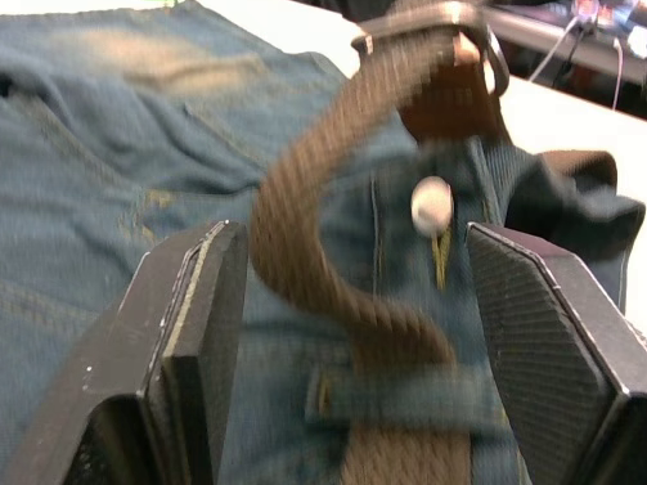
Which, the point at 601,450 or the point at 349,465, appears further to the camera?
the point at 349,465

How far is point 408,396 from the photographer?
0.558 feet

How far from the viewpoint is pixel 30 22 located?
43.0 centimetres

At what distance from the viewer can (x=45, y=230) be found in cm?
22.9

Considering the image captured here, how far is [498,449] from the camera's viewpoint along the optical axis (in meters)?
0.18

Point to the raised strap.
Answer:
(286, 230)

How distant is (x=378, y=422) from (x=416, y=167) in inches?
3.77

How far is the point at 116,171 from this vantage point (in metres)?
0.27

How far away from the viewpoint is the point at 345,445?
0.17 m

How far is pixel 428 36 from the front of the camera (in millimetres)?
148

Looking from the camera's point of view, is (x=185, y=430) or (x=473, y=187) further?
(x=473, y=187)

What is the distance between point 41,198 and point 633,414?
25.9cm

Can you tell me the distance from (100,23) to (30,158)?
0.26 m

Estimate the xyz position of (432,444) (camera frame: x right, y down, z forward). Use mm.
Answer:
(35, 65, 168)

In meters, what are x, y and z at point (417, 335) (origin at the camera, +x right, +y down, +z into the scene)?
(0.030, 0.030, 0.166)

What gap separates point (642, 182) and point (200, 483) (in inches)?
18.82

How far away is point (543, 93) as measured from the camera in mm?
570

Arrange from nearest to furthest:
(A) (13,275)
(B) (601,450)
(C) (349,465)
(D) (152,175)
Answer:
(B) (601,450) → (C) (349,465) → (A) (13,275) → (D) (152,175)
